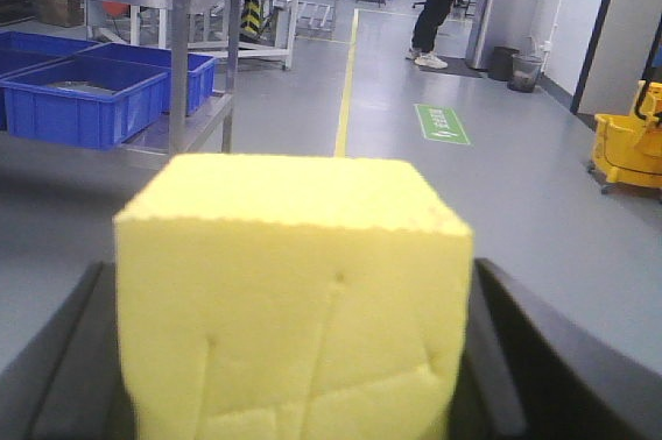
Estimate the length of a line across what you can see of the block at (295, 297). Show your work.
Actual size: about 4.7 cm
Edges: (117, 297), (467, 297)
Size in pixels = 467 - 117 = 350 px
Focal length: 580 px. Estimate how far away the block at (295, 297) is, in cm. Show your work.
Distance from the camera = focal length * actual size / size in pixels = 580 * 4.7 / 350 = 7.8 cm
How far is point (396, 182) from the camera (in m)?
0.090
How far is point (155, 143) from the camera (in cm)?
177.5
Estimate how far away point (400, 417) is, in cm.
8.1
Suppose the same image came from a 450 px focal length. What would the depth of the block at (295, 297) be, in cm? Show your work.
Distance from the camera = focal length * actual size / size in pixels = 450 * 4.7 / 350 = 6.0 cm
